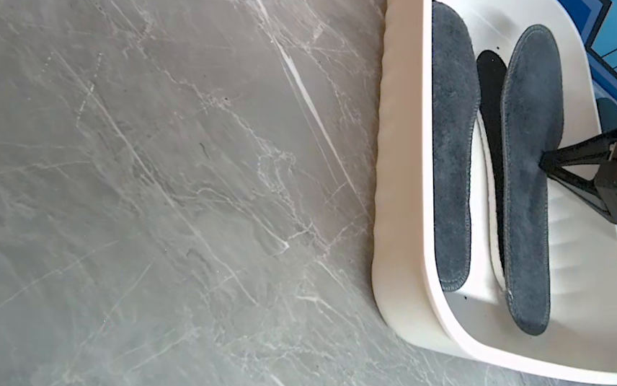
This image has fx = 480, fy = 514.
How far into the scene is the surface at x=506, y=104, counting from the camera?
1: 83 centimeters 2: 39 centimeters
2
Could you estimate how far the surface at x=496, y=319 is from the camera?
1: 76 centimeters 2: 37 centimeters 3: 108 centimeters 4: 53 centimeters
2
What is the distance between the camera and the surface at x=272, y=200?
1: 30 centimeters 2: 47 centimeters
1
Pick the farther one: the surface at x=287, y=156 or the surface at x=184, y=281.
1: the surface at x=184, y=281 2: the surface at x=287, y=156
2
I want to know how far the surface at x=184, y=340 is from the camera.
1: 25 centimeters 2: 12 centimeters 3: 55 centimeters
1
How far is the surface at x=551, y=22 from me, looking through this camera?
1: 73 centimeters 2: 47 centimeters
2
